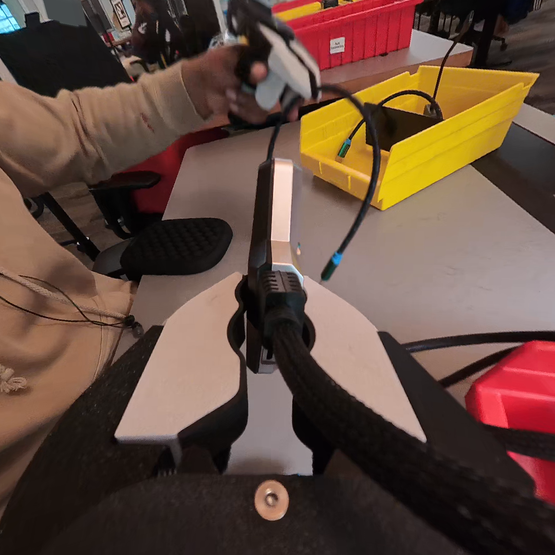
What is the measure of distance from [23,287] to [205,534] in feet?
1.164

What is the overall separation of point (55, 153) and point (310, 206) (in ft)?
1.245

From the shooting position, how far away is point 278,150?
69.7 centimetres

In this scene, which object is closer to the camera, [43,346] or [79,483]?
[79,483]

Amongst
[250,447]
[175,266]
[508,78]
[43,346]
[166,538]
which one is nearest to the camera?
[166,538]

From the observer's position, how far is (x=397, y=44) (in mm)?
871

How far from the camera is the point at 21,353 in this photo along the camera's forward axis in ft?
0.855

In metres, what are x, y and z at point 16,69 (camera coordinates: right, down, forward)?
(-0.542, -0.426, 0.625)

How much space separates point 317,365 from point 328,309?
0.111 ft

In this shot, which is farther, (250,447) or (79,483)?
(250,447)

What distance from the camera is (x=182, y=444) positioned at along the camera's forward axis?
0.196 ft

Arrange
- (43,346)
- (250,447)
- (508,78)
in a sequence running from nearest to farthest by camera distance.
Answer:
(250,447)
(43,346)
(508,78)

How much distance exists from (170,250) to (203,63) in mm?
249

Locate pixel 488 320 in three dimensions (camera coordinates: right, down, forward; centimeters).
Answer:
(21.5, 4.6, 29.8)

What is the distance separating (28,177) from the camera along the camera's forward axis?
39.2cm

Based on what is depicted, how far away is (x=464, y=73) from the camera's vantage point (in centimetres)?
53.1

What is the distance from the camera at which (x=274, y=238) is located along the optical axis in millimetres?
108

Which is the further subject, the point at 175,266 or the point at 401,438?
the point at 175,266

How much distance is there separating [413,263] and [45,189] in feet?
1.708

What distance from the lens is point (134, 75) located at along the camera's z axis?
3769mm

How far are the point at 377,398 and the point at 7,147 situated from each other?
49.8 cm

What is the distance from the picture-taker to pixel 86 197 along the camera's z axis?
8.025ft

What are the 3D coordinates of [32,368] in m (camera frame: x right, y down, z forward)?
(-0.234, 0.088, 0.268)
